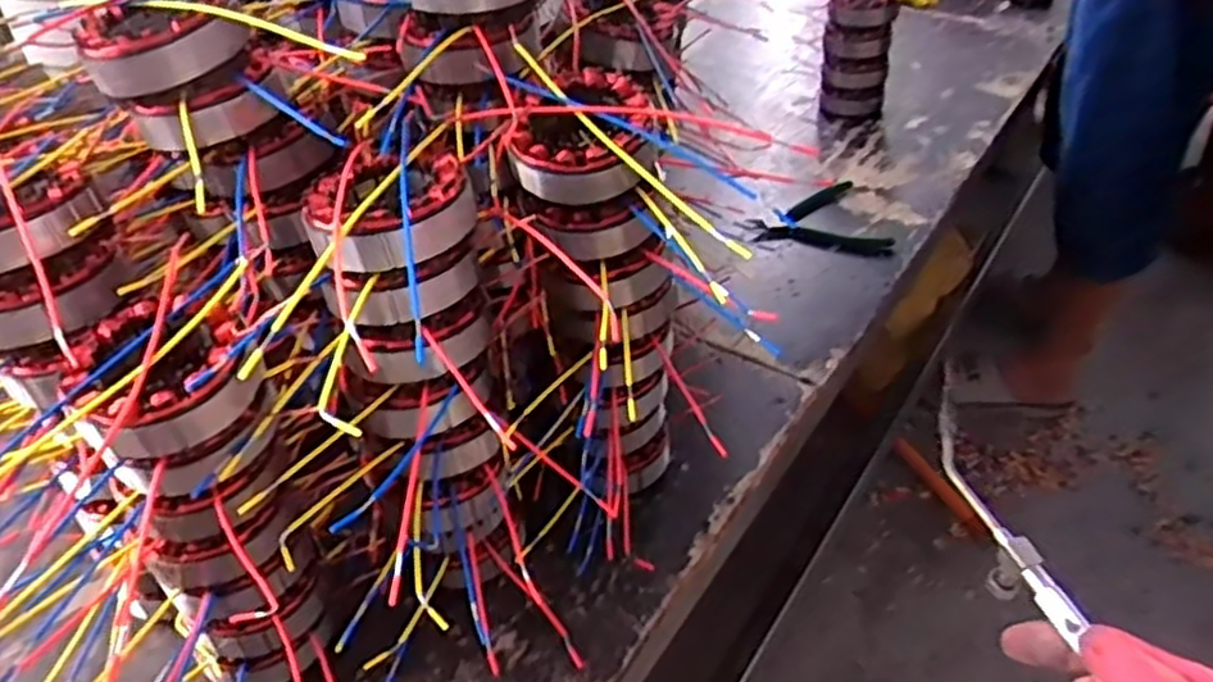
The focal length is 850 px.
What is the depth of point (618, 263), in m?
0.524
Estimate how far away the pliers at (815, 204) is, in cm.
95.6
